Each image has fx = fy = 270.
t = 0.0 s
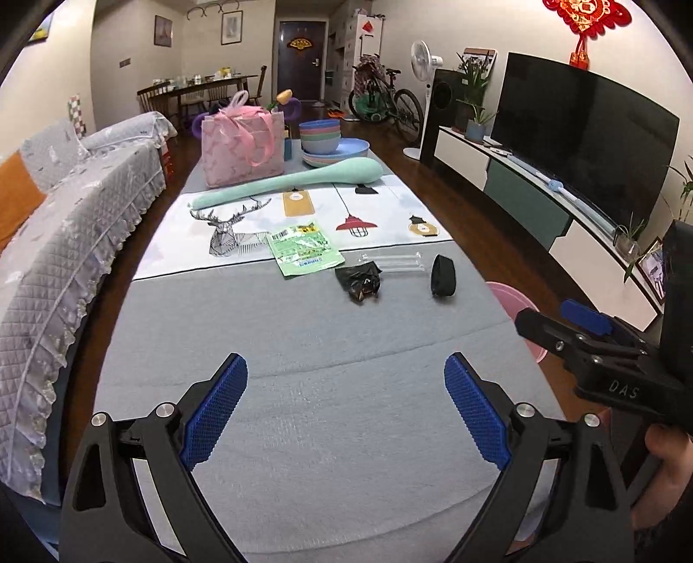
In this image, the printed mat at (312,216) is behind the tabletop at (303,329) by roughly 0.185 meters.
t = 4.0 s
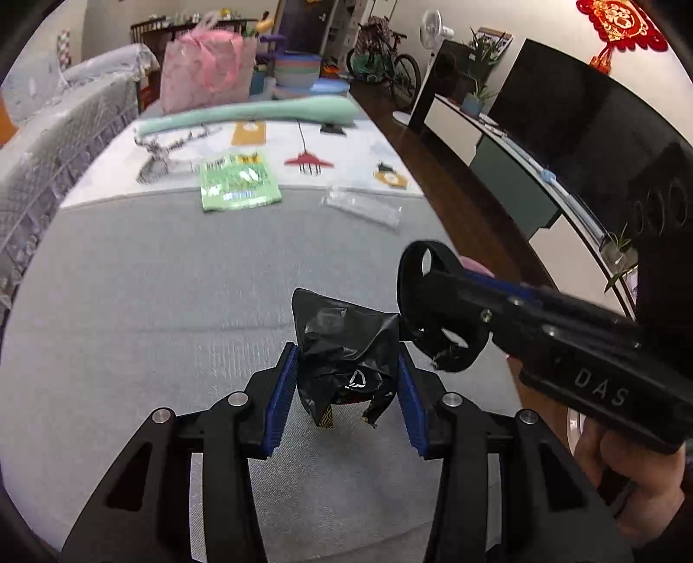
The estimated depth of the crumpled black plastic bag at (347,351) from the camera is 0.115 meters.
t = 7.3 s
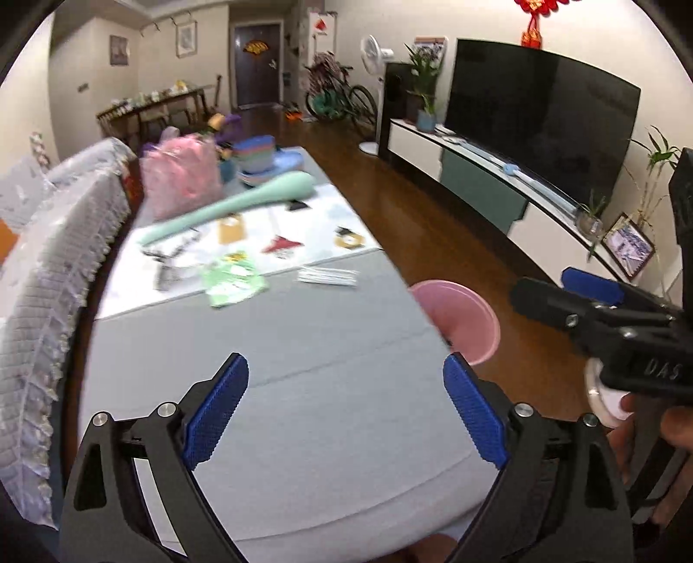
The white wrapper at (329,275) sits 0.461 meters from the camera.
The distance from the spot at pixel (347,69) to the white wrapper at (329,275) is 2.761 meters.
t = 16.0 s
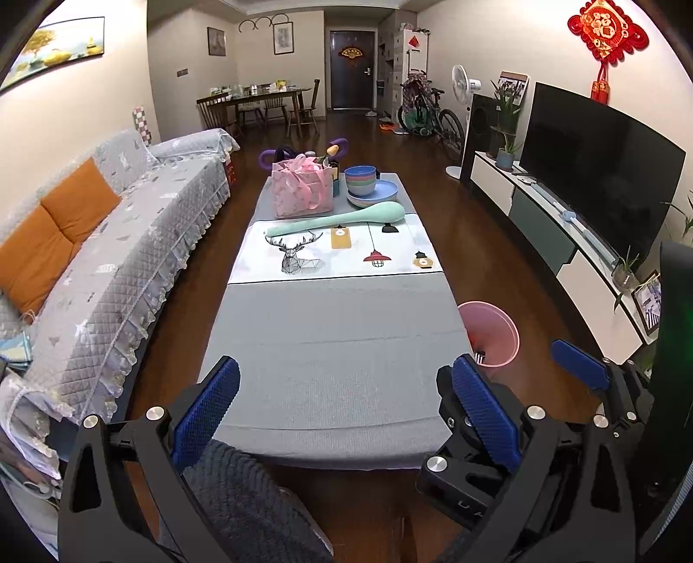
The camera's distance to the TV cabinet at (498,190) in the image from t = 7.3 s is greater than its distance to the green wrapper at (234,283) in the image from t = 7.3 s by 0.589 meters.
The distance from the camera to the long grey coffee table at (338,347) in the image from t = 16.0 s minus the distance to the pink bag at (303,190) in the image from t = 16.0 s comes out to -0.242 meters.
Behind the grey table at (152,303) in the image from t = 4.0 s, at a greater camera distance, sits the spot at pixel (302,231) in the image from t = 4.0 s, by 0.095 meters.
